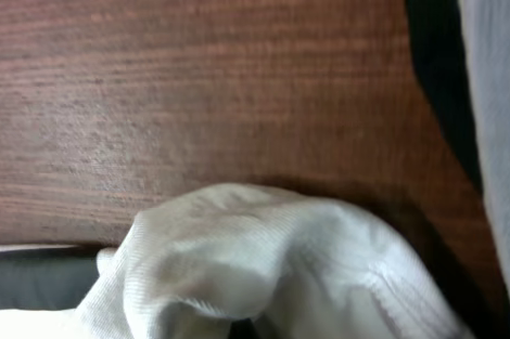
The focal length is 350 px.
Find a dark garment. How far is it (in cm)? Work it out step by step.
Position in the image: (36, 279)
Opposite edges: (8, 251), (11, 308)
Apparent size = sqrt((11 - 8)^2 + (308 - 251)^2) = 57 px
Physical size ≈ 2.2 cm
Depth = focal length * physical size / apparent size = 350 * 2.2 / 57 = 13.5 cm
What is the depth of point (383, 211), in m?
0.094
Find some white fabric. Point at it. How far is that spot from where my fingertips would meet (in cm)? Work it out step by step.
Where the fingertips would meet: pixel (225, 323), depth ≈ 9.5 cm
White fabric: pixel (279, 258), depth ≈ 8.7 cm
Ahead = object depth - fingertip depth = 8.7 - 9.5 = -0.8 cm
Right of the fingertips ≈ 1.3 cm
Down from the fingertips ≈ -1.9 cm
Distance = sqrt(ahead^2 + right^2 + down^2) = sqrt((-0.8)^2 + 1.3^2 + (-1.9)^2) = 2.4 cm
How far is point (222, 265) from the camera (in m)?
0.087
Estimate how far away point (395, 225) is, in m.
0.093
